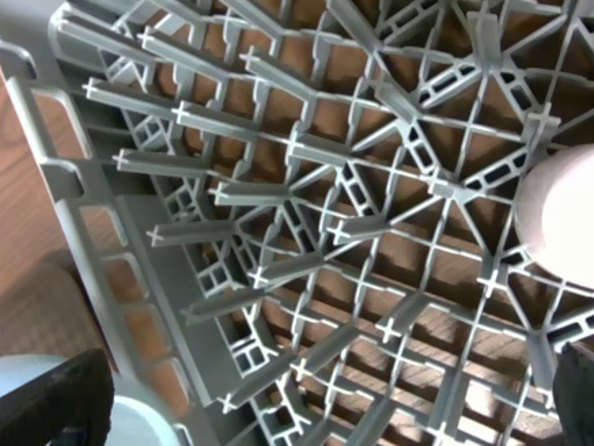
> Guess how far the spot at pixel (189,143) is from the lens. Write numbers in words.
thirty-seven centimetres
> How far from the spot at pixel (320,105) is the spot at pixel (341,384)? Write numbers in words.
nineteen centimetres
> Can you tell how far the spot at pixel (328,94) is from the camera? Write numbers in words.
thirty centimetres
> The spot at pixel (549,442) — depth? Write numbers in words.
twenty-six centimetres
